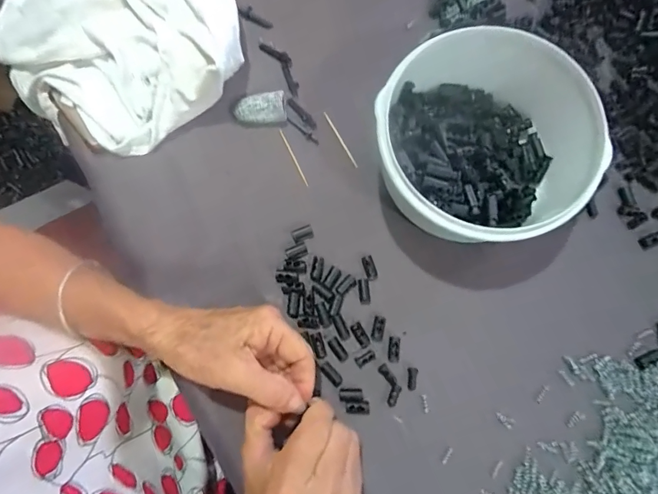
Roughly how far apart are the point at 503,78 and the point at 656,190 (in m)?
0.166

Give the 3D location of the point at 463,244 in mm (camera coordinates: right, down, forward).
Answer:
(113, -2, 357)

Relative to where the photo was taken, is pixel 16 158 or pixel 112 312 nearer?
pixel 112 312

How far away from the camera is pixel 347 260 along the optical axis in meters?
0.356

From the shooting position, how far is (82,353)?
0.918 feet

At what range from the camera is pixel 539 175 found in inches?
14.35

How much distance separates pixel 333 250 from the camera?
35.8 cm

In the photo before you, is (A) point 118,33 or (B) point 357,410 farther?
(A) point 118,33

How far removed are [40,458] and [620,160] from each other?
1.575ft

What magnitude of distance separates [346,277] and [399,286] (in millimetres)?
46

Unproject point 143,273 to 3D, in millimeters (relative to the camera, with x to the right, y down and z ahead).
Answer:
(-157, 23, 351)

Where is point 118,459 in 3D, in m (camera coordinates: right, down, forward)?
(-0.143, 0.143, 0.281)

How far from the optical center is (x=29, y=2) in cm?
39.0

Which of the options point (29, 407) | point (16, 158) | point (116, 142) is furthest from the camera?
point (16, 158)

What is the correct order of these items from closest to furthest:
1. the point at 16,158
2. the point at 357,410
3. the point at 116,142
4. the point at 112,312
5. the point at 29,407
the point at 29,407 → the point at 112,312 → the point at 357,410 → the point at 116,142 → the point at 16,158

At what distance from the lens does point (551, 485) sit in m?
0.325

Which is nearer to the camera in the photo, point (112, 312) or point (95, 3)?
point (112, 312)

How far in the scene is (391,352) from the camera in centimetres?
34.4

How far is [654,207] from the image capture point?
37.0 centimetres

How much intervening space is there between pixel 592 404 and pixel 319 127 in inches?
12.71

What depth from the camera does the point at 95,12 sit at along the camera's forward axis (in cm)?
36.6

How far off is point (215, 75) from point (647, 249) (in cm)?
39.3

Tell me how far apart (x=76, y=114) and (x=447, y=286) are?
36.3 cm
